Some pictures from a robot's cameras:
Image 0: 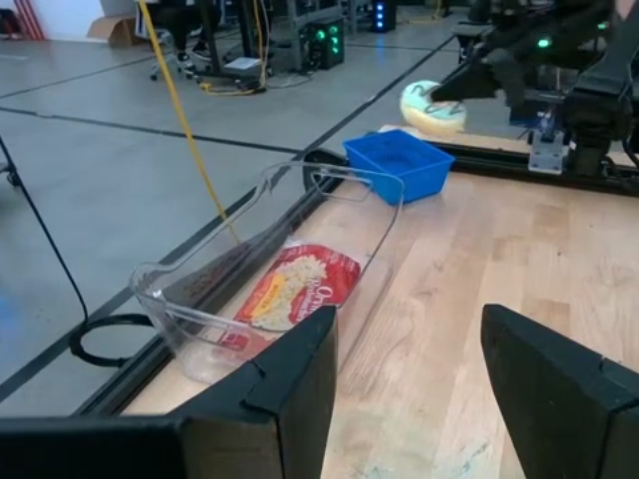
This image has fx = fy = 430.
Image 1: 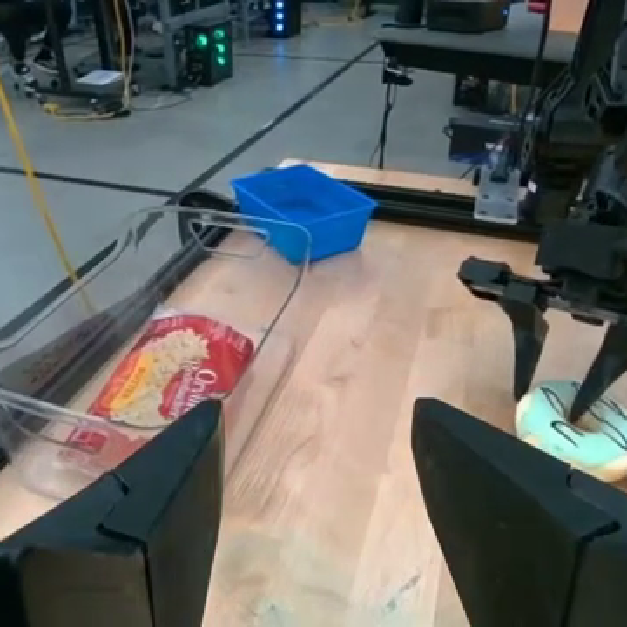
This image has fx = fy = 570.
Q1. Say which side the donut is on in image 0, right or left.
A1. Right

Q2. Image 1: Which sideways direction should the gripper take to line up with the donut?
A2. Right

